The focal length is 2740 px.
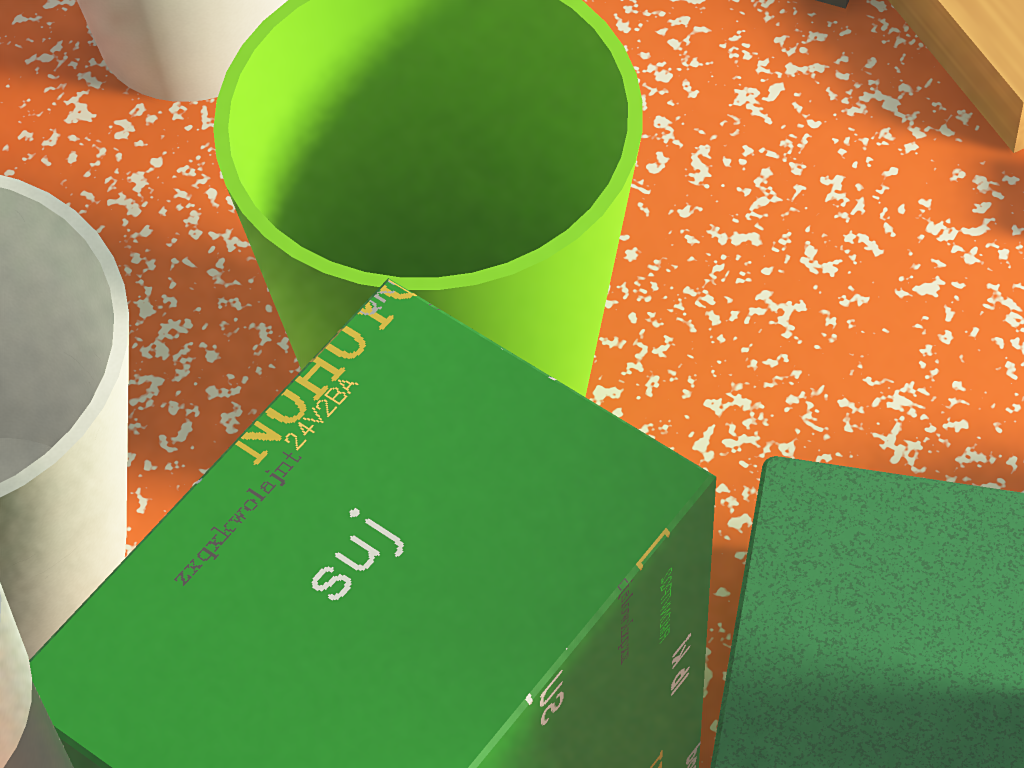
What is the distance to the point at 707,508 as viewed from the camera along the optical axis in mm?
445

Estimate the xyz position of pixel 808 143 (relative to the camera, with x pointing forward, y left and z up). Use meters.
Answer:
(0.677, -0.073, 0.059)

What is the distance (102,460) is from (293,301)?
0.165 ft

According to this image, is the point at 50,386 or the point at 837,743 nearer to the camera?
the point at 837,743

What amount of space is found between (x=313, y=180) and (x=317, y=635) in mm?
196

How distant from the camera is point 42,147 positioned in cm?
68.4

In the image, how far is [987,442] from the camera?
628 mm

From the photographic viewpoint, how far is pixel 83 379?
0.600 m

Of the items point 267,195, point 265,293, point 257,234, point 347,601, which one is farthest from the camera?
point 265,293

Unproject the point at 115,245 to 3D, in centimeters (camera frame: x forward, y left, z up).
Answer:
(66.7, 9.6, 3.4)

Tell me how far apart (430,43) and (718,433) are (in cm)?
11.4

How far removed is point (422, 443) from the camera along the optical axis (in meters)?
0.444

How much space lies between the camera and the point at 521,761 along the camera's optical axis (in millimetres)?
431

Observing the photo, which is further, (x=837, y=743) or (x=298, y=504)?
(x=837, y=743)

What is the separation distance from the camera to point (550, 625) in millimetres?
425

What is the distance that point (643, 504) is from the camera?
0.437 meters

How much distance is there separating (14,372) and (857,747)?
0.682 feet
